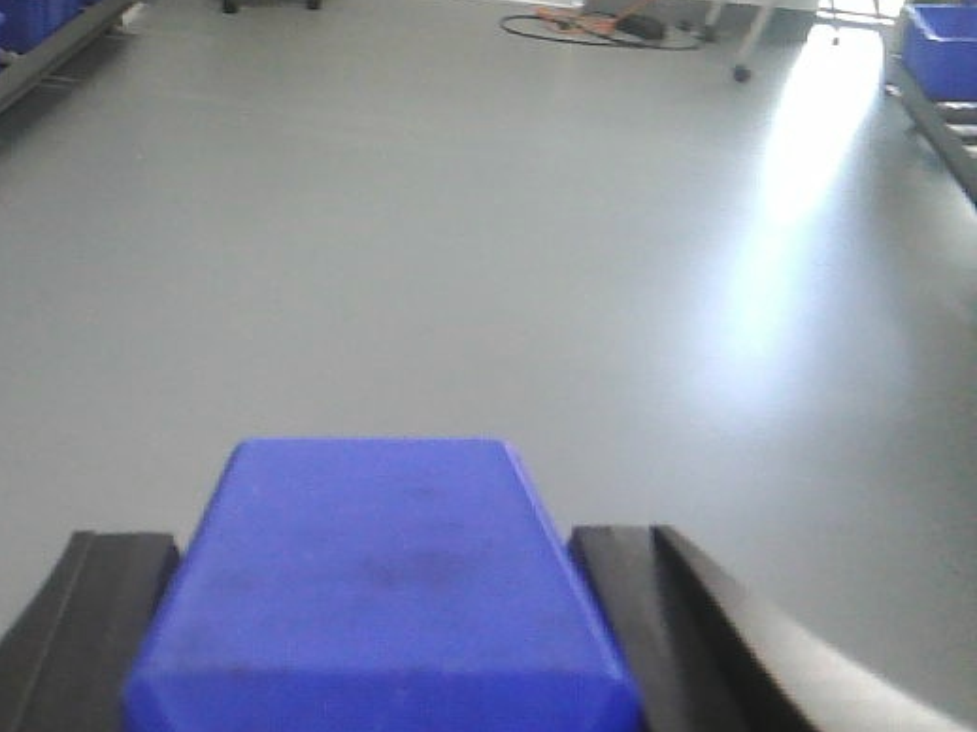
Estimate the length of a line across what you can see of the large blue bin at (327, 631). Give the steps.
Physical span: about 4.3 cm
Edges: (149, 631), (608, 631)
Span in pixels = 608 - 149 = 459 px
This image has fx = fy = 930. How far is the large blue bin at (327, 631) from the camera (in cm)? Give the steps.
Distance from the camera = focal length * physical span / span in pixels = 930 * 4.3 / 459 = 8.7 cm
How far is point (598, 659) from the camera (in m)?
0.083
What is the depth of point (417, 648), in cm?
8.5
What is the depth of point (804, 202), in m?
2.451
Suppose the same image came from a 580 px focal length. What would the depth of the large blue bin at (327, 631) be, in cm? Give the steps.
Distance from the camera = focal length * physical span / span in pixels = 580 * 4.3 / 459 = 5.4 cm
